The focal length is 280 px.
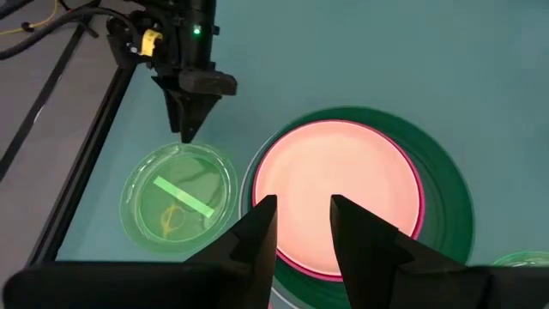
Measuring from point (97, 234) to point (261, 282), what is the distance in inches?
14.77

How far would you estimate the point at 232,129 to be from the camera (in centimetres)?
41.8

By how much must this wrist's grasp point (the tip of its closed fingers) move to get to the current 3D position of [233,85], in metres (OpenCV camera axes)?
(-0.056, -0.094, 0.182)

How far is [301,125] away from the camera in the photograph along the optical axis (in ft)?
1.223

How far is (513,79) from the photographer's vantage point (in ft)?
1.368

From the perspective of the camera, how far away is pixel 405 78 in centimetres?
43.5

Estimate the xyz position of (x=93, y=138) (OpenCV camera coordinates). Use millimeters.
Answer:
(-277, -28, 416)

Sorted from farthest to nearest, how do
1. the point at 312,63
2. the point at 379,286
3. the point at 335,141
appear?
the point at 312,63 → the point at 335,141 → the point at 379,286

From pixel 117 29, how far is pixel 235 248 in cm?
31.1

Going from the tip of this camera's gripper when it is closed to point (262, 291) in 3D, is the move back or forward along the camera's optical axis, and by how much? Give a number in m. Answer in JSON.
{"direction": "back", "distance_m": 0.042}

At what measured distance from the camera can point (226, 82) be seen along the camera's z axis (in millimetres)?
286

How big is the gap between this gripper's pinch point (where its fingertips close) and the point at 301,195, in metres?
0.233

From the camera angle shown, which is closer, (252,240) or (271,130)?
(252,240)

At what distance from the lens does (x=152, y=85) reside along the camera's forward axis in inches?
18.67

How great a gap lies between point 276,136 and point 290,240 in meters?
0.142

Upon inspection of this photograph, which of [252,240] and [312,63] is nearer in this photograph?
[252,240]

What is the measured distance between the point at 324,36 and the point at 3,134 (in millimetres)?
1523

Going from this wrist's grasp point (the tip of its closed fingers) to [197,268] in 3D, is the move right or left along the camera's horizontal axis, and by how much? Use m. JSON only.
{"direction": "left", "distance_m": 0.020}

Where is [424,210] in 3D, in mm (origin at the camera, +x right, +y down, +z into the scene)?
(162, 59, 304)

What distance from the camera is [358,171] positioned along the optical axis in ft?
1.152

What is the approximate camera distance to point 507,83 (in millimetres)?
415

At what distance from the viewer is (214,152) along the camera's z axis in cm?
40.0

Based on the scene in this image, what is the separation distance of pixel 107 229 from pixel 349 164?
0.325 metres

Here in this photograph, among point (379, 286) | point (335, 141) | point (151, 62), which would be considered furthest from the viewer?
point (335, 141)

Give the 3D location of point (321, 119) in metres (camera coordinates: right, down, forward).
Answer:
(0.060, -0.050, 0.376)

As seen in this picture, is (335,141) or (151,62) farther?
(335,141)

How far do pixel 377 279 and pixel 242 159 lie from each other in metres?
0.337
